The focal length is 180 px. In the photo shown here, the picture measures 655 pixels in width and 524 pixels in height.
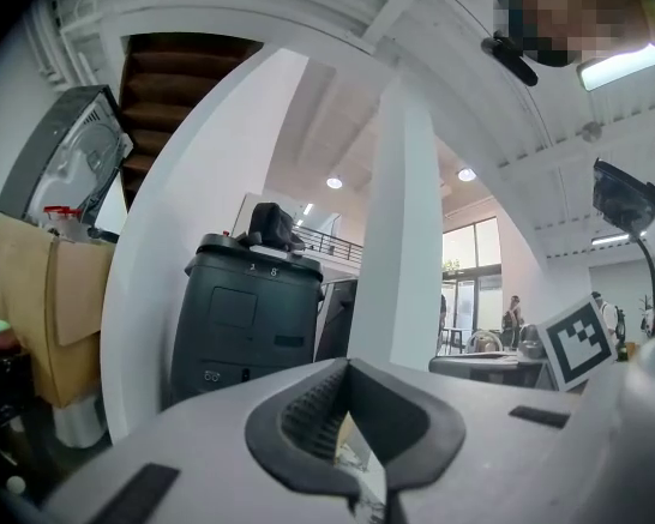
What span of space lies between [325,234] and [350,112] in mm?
4072

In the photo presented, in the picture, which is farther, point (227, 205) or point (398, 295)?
point (227, 205)

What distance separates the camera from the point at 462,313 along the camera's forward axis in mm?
4612

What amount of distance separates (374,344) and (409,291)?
191mm

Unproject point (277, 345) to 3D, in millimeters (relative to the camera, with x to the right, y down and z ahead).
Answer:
(-187, 305, 619)

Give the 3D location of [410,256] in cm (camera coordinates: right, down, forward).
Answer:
(24.7, -2.0, 50.4)

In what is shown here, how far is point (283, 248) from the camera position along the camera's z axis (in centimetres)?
76.2

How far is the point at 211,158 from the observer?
2.444 feet

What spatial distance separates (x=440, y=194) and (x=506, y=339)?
508.1 cm

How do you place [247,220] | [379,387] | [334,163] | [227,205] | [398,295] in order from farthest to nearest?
[334,163]
[247,220]
[227,205]
[398,295]
[379,387]

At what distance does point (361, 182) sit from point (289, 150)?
2.554 metres

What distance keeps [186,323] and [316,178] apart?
6209mm

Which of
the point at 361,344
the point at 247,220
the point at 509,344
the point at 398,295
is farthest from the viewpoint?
the point at 509,344

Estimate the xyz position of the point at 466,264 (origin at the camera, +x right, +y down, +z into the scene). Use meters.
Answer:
(4.463, 0.022, 4.885)

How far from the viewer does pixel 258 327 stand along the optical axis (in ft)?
1.971

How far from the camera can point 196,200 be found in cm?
74.5

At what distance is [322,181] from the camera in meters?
6.024

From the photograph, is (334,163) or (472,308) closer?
(472,308)

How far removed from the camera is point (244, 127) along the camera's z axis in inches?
38.86

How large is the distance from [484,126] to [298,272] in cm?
200.9

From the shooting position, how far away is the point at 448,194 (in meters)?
5.161

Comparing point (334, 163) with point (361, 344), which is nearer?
point (361, 344)

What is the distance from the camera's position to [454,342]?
13.536 feet
